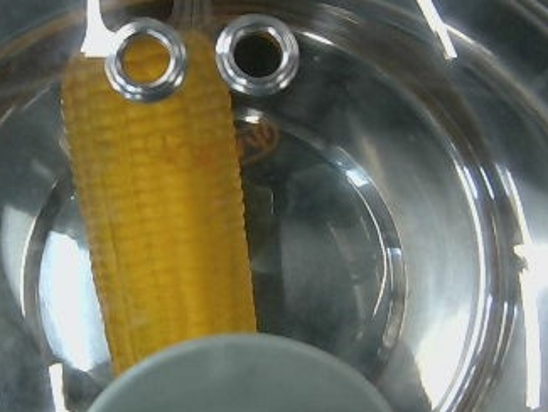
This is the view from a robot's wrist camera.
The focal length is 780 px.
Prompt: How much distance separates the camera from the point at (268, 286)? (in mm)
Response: 287 mm

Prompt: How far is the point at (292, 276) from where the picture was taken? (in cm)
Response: 28.7 cm

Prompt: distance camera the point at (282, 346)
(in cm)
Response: 15.1 cm

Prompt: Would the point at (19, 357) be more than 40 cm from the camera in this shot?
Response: no

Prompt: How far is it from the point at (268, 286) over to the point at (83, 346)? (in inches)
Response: 2.8 in

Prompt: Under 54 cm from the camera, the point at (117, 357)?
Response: yes

